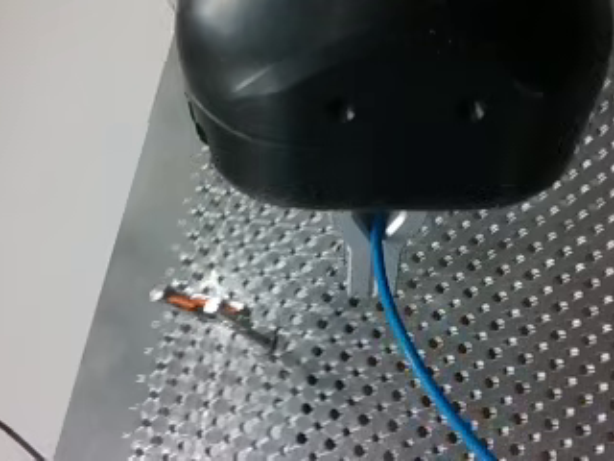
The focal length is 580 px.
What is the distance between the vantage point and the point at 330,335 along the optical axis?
41.2cm

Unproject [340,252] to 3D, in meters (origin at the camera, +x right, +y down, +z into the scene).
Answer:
(0.025, 0.016, 0.430)

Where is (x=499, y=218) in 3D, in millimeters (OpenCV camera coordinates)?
(141, -9, 422)

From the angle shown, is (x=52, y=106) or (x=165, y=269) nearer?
(x=165, y=269)

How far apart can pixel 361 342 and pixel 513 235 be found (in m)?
0.134

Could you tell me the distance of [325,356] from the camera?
40.9 centimetres

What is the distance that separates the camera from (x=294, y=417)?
1.309ft

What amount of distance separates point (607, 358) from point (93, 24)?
1.239 m

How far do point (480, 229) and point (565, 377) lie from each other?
115 millimetres

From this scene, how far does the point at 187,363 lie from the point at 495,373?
21.6 centimetres

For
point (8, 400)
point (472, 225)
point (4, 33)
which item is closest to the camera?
point (472, 225)

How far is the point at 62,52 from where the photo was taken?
1.273 metres

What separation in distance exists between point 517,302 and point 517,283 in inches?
0.56

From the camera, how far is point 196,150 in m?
0.474

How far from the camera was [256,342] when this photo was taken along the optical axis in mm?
396

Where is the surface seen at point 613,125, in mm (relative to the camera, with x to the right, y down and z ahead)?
(229, -78, 433)

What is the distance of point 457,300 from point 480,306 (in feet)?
0.053

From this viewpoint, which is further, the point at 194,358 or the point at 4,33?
the point at 4,33

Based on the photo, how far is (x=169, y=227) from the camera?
456 mm

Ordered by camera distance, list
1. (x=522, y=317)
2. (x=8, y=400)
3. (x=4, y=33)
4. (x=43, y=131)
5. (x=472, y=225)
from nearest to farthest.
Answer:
(x=522, y=317), (x=472, y=225), (x=8, y=400), (x=43, y=131), (x=4, y=33)

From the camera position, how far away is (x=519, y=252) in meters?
0.412

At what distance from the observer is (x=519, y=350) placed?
0.392 metres

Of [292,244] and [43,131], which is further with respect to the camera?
[43,131]
